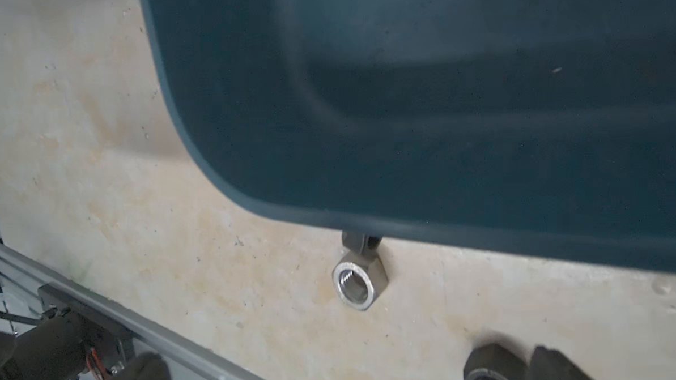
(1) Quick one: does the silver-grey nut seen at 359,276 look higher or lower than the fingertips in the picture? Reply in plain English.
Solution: The silver-grey nut seen at 359,276 is higher in the picture.
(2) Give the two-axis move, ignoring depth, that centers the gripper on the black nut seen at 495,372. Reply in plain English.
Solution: In the wrist camera view, aligning the jaws with the black nut seen at 495,372 takes a move of 5.8 centimetres to the right and 5.9 centimetres down.
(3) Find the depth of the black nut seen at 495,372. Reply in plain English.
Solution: From where the picture was taken, the black nut seen at 495,372 is about 15.4 centimetres away.
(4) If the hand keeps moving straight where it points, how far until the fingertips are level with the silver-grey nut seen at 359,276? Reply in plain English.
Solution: To be level with the silver-grey nut seen at 359,276, the gripper must still advance 8.2 centimetres.
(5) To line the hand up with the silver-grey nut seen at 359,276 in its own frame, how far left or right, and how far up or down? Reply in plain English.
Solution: Aligning the claw with the silver-grey nut seen at 359,276 in the tool frame takes 0.3 centimetres to the right and 5.5 centimetres down.
